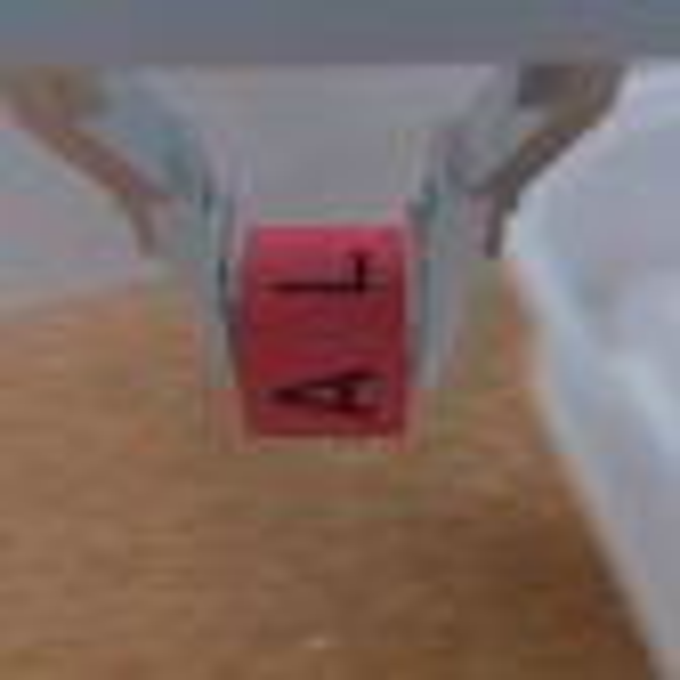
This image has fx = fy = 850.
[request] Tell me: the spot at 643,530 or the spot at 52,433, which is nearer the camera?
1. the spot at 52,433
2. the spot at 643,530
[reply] 2. the spot at 643,530
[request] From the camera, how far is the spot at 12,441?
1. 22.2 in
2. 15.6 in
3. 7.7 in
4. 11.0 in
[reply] 2. 15.6 in
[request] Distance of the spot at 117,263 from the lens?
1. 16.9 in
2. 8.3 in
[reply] 1. 16.9 in
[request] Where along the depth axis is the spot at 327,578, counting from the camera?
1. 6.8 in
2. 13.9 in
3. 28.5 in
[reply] 2. 13.9 in
